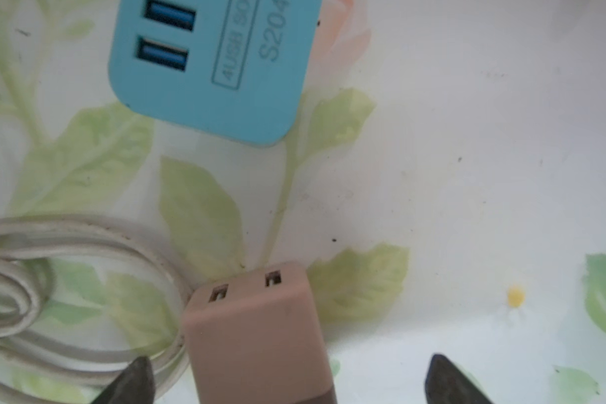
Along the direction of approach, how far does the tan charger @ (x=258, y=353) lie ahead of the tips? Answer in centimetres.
0.7 centimetres.

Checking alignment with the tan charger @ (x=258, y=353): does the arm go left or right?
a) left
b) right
a

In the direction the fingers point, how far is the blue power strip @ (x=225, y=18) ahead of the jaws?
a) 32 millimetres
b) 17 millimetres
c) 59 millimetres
a

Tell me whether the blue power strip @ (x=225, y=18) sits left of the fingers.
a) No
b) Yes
b

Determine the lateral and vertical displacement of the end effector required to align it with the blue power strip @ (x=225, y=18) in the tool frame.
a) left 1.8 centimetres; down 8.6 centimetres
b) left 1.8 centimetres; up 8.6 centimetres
b

